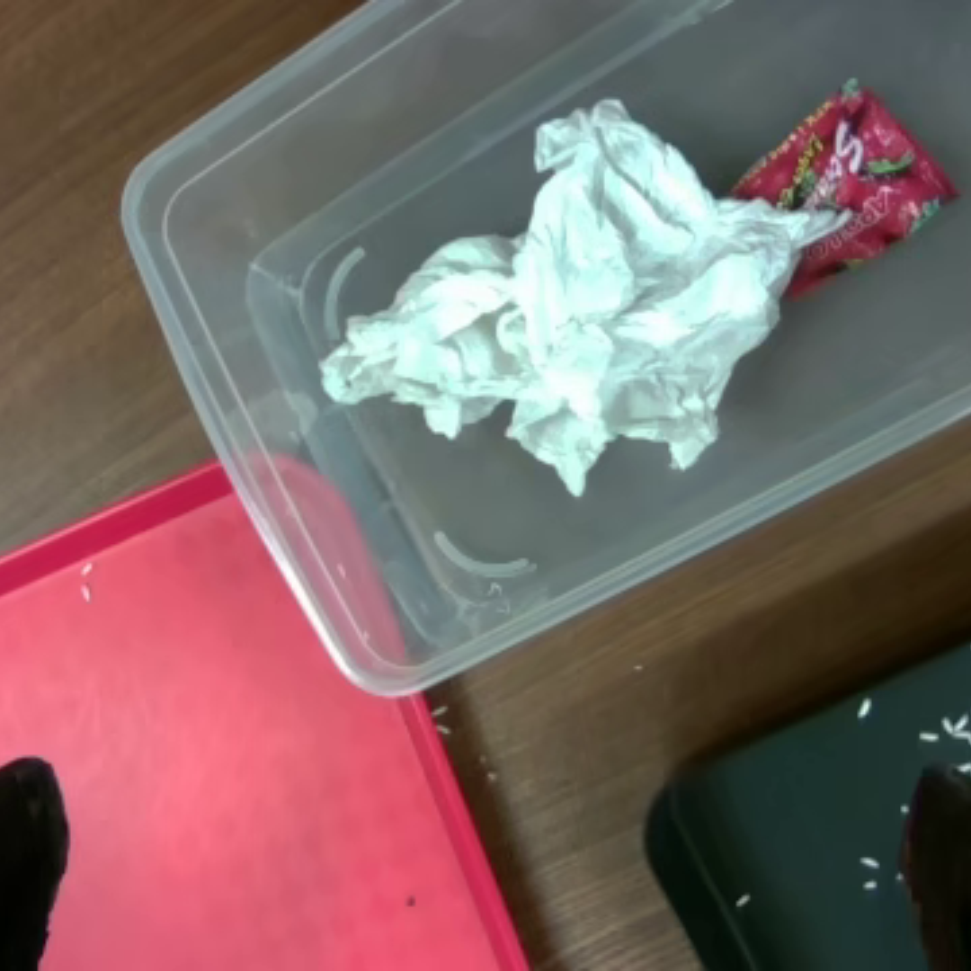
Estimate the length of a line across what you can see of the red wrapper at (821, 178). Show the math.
Physical span ~ 5.1 cm
Opposite edges: (789, 139), (880, 249)
Span in the image = sqrt((880 - 789)**2 + (249 - 139)**2) = 143 px
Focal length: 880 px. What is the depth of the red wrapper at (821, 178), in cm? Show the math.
Depth = focal length * physical span / span in the image = 880 * 5.1 / 143 = 31.4 cm
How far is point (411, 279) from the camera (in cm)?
32.4
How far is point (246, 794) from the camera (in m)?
0.367
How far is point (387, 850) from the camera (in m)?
0.354
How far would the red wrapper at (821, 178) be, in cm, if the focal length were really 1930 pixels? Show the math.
Depth = focal length * physical span / span in the image = 1930 * 5.1 / 143 = 68.8 cm
